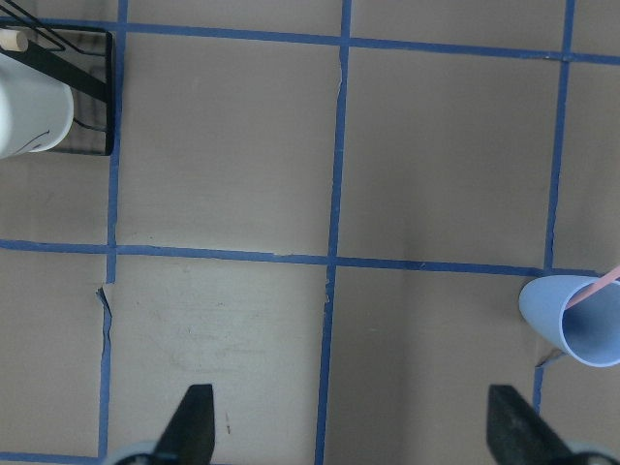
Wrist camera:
<question>For the next grasp on the pale-pink chopstick @ (595, 288), shift left or shift right?</question>
<answer>To bring the tool in line with the pale-pink chopstick @ (595, 288), nudge it right.</answer>
<question>How far ahead of the fingertips, in the direction they point, is the cup @ (584, 329)? Give it in inches.</question>
<answer>Depth-wise, along the approach, the cup @ (584, 329) lies in front of the fingers by 12 inches.</answer>
<question>Going 6 inches along the direction the fingers point: short of the pale-pink chopstick @ (595, 288) still?</question>
<answer>yep</answer>
<question>quick check: the cup @ (584, 329) left or right of the tool tip</question>
<answer>Compared with the jaws, the cup @ (584, 329) is off to the right.</answer>
